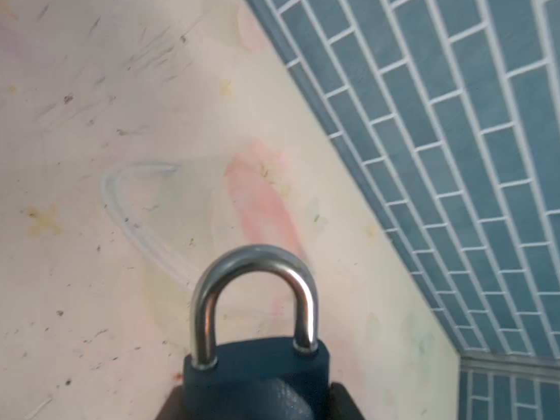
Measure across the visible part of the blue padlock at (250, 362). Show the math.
Physical size ≈ 3.7 cm
Opposite edges: (184, 362), (329, 362)
Size in pixels = 329 - 184 = 145 px
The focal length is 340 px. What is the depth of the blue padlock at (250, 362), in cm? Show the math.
Distance from the camera = focal length * physical size / size in pixels = 340 * 3.7 / 145 = 8.7 cm
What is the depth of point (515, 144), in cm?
43.8
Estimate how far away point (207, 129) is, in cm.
34.1
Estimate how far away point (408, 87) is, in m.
0.446
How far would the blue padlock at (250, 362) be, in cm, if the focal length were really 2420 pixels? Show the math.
Distance from the camera = focal length * physical size / size in pixels = 2420 * 3.7 / 145 = 61.8 cm
